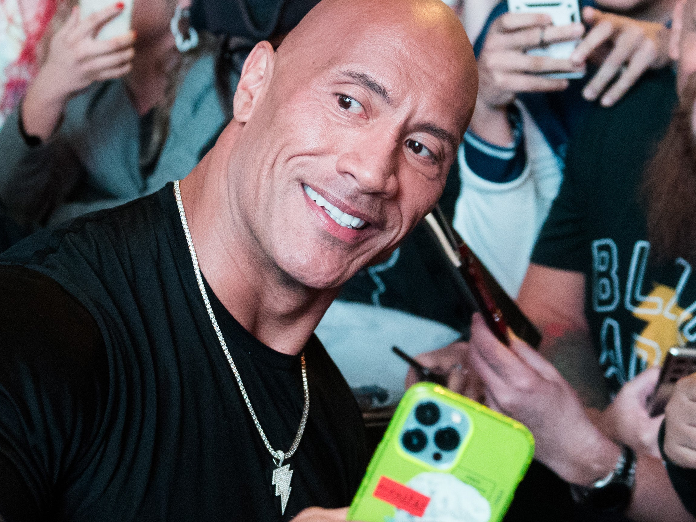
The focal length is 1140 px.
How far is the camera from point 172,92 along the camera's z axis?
3.18 metres

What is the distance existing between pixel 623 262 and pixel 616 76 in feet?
1.80

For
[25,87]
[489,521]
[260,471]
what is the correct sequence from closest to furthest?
[489,521] < [260,471] < [25,87]

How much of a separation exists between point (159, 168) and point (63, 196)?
0.29 metres

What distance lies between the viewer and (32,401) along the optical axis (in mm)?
1132

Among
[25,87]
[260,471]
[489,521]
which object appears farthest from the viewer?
[25,87]

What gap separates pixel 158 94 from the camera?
3271 millimetres

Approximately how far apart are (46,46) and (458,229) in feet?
4.29

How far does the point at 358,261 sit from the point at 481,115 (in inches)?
56.8

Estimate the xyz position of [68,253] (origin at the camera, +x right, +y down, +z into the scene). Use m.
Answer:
(-0.33, -0.01, 1.36)

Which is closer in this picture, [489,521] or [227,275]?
[489,521]

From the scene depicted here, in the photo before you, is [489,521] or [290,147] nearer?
[489,521]

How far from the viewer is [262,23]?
2.71 metres

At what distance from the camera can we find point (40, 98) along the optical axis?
117 inches

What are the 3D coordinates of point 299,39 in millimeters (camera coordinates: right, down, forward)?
(-65, -296, 1513)

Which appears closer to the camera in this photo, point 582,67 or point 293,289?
point 293,289

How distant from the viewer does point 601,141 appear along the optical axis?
2.75 metres

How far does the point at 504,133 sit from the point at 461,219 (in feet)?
0.83

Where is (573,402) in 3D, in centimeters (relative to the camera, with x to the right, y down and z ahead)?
(42, 26, 210)

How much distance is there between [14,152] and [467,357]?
1.40 metres

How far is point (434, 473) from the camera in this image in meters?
1.06

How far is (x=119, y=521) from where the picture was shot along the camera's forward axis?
4.09 ft

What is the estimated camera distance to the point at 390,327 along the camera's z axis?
240 centimetres
